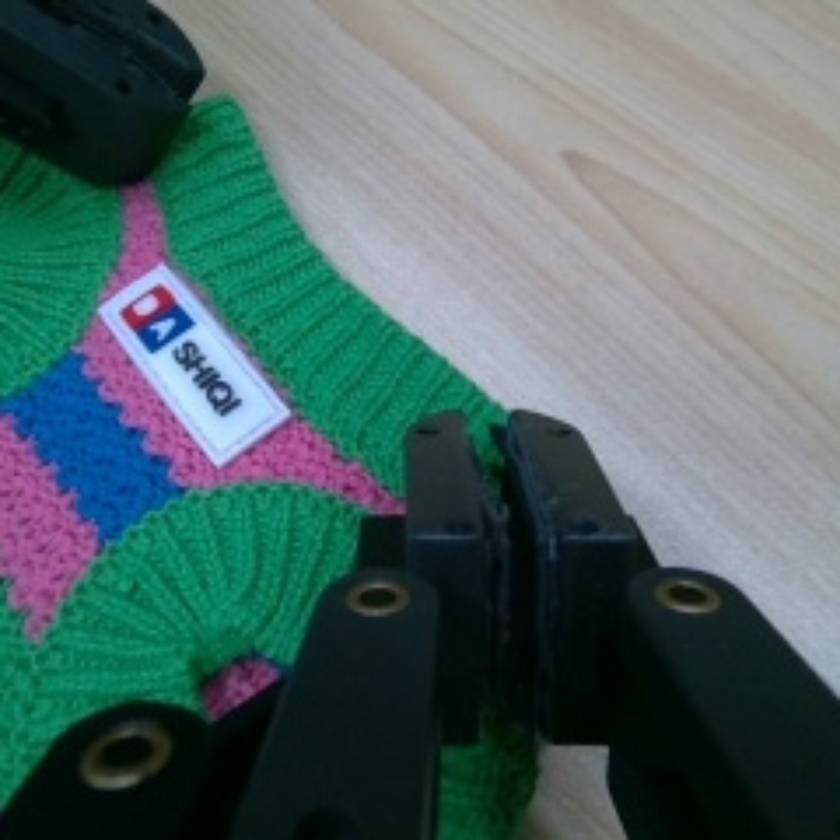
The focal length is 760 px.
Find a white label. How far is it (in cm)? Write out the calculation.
Location: (218, 393)
Opposite edges: (159, 390), (225, 337)
Apparent span = sqrt((225 - 159)^2 + (390 - 337)^2) = 85 px
True span ≈ 1.2 cm
Depth = focal length * true span / apparent span = 760 * 1.2 / 85 = 10.7 cm
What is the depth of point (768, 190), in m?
0.148
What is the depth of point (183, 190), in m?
0.144
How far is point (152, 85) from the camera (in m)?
0.133
